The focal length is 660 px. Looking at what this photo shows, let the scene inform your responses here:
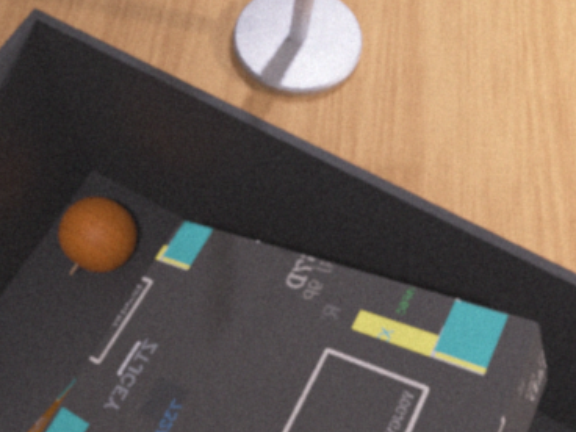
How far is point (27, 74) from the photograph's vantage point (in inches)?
16.77

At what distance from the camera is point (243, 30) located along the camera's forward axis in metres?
0.671

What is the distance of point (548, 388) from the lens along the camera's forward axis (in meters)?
0.513

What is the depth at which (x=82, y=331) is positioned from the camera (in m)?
0.546

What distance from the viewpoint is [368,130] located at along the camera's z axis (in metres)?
0.655

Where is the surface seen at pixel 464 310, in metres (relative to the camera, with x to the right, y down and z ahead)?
(0.077, 0.042, 0.306)

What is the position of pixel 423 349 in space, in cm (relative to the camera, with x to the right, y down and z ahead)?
(5.9, 5.9, 30.1)

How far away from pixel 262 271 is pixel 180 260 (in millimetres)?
55

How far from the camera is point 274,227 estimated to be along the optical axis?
1.666ft

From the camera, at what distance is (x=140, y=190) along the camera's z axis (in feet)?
1.929

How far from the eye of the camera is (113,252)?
0.524 m

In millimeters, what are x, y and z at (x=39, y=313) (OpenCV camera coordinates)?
(-213, 85, 548)

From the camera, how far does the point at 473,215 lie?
63.1cm
